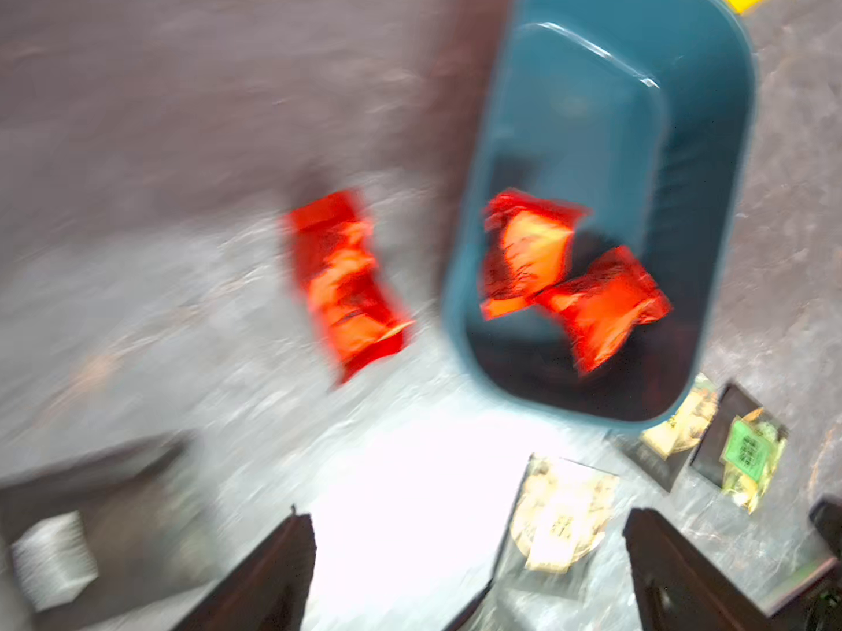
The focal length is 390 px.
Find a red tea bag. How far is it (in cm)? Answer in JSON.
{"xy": [612, 300], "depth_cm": 23.5}
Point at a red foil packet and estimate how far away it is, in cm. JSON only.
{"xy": [531, 227], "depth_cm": 20.8}
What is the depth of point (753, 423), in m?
0.343
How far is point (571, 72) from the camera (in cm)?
26.7
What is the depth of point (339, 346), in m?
0.201
